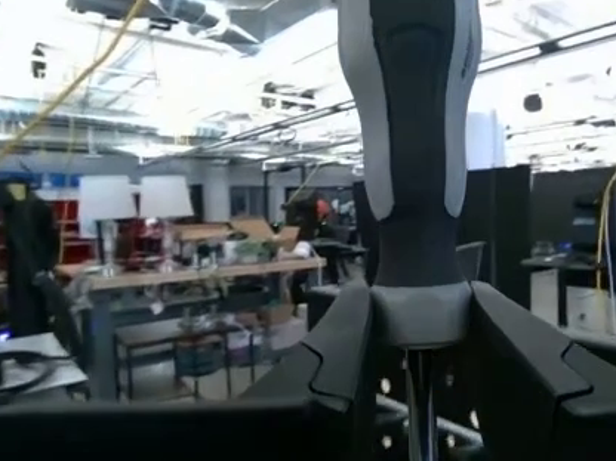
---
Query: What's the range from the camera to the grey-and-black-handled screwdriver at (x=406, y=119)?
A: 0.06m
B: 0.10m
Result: B
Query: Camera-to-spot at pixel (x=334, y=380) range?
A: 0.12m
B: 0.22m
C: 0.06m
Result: C
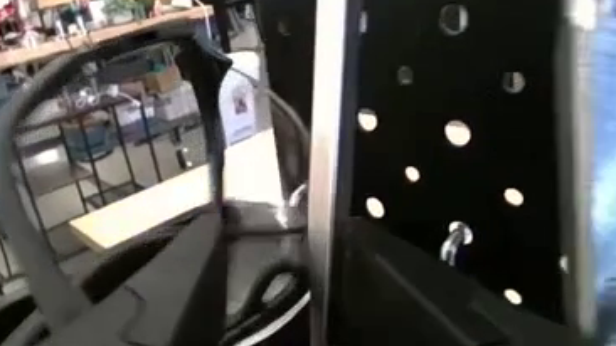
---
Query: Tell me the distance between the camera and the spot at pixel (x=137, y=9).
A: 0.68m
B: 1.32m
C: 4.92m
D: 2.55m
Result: D
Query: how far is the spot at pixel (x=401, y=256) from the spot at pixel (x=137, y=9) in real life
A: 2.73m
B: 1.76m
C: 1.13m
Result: A
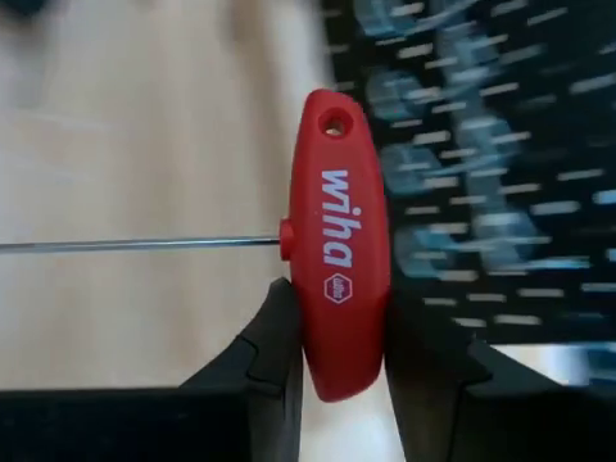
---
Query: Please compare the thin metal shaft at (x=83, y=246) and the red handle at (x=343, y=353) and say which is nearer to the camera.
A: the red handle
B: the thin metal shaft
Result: A
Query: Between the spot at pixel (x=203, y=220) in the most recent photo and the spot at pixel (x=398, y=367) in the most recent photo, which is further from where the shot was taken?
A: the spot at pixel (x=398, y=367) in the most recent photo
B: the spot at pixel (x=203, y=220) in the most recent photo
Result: B
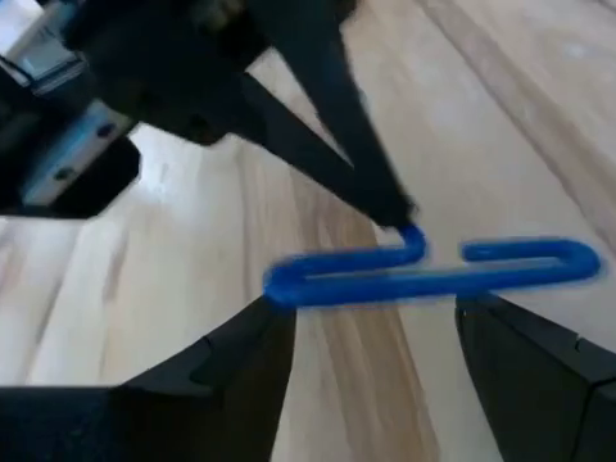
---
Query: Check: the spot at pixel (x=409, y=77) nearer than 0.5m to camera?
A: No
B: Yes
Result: B
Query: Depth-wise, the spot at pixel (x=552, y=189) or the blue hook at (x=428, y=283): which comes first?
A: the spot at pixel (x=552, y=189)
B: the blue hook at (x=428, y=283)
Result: B
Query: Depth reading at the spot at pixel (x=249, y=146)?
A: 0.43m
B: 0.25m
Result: B
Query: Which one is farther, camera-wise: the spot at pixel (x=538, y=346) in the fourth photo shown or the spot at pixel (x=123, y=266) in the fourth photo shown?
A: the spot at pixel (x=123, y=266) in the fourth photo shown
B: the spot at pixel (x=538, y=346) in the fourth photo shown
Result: A
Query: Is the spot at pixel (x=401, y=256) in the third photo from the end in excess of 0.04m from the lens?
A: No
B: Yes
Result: B
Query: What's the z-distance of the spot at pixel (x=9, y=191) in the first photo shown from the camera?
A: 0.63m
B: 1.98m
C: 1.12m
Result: C
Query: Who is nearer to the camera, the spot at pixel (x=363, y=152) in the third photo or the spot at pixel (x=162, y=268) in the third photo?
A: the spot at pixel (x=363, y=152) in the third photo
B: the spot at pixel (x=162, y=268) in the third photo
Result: A
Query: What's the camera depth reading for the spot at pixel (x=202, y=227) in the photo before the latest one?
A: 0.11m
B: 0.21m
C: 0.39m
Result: B
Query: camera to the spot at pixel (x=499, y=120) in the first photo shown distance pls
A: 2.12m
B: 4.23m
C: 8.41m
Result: B
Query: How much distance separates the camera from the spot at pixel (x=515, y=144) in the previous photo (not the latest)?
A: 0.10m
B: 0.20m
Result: B
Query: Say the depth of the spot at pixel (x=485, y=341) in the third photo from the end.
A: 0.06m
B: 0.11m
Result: A
